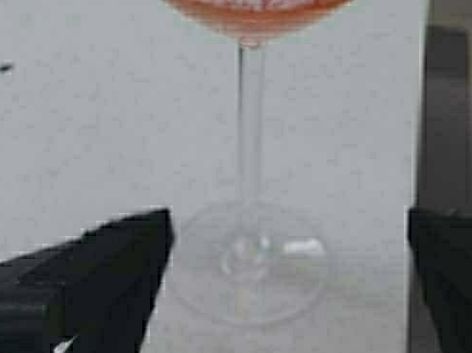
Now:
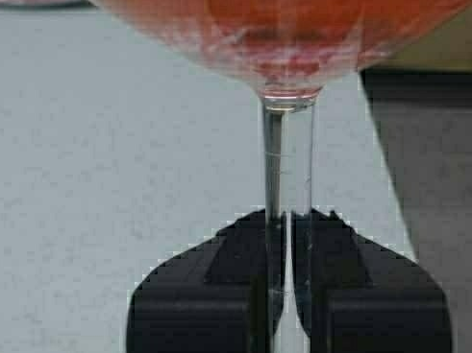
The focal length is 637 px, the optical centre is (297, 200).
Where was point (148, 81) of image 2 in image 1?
out of view
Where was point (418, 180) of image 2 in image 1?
out of view
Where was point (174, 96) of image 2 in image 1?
out of view
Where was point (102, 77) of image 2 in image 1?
out of view
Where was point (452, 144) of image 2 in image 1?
out of view
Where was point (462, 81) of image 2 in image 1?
out of view
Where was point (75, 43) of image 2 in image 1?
out of view
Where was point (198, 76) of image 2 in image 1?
out of view
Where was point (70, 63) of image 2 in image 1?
out of view
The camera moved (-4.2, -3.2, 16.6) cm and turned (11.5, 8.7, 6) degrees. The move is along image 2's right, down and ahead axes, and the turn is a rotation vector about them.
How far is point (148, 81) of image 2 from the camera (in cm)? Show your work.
Same point in image 1: out of view, so can't triangulate
Depth by eye ~ 47.2 cm
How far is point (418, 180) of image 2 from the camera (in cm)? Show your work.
Same point in image 1: out of view, so can't triangulate
Depth by eye ~ 225.2 cm
